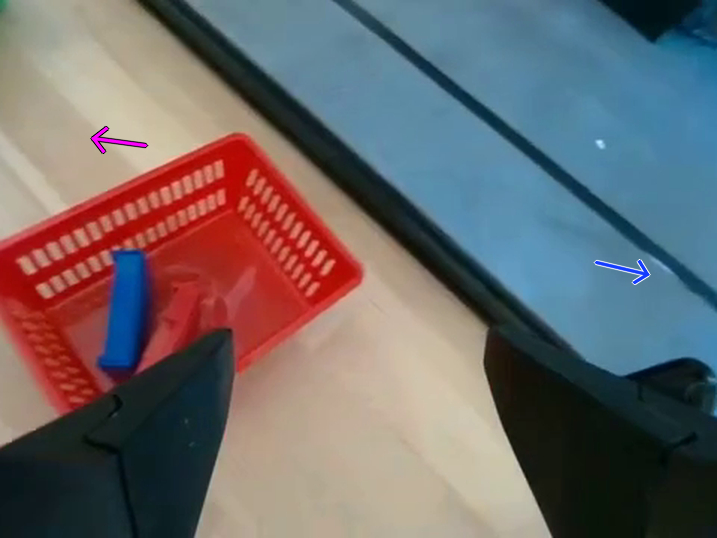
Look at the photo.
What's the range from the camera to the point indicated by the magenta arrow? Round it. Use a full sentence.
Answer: The camera sees the point indicated by the magenta arrow at a depth of 31 cm.
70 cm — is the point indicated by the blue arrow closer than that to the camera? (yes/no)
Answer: No
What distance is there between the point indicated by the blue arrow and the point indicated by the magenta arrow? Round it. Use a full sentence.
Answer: The actual distance between the point indicated by the blue arrow and the point indicated by the magenta arrow is close to 170 cm.
